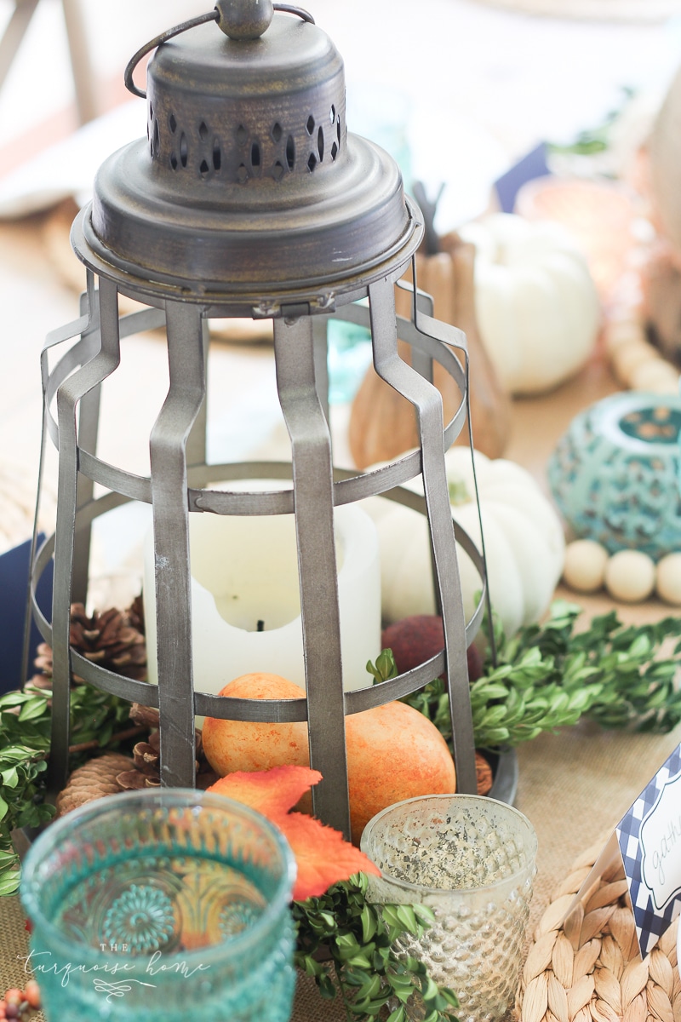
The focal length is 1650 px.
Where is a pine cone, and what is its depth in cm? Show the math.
Position in the image: (102, 643)
Edges: (35, 660), (142, 634)
Size in pixels = sqrt((142 - 35)^2 + (660 - 634)^2) = 110 px
Actual size ≈ 4.5 cm
Depth = focal length * actual size / size in pixels = 1650 * 4.5 / 110 = 67.5 cm
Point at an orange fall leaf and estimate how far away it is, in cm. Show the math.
Position in the image: (297, 826)
Edges: (244, 771), (346, 879)
Size in pixels = sqrt((346 - 244)^2 + (879 - 771)^2) = 149 px
Actual size ≈ 4.8 cm
Depth = focal length * actual size / size in pixels = 1650 * 4.8 / 149 = 53.2 cm
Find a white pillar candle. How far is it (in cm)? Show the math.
Position in the image: (269, 596)
Edges: (144, 604), (379, 589)
Size in pixels = sqrt((379 - 144)^2 + (604 - 589)^2) = 235 px
Actual size ≈ 9.3 cm
Depth = focal length * actual size / size in pixels = 1650 * 9.3 / 235 = 65.3 cm
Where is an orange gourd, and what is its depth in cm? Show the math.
Position in the image: (369, 739)
Edges: (205, 722), (454, 772)
Size in pixels = sqrt((454 - 205)^2 + (772 - 722)^2) = 254 px
Actual size ≈ 9.2 cm
Depth = focal length * actual size / size in pixels = 1650 * 9.2 / 254 = 59.8 cm
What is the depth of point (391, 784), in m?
0.596
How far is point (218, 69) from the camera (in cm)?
52.5
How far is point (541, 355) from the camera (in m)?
0.957
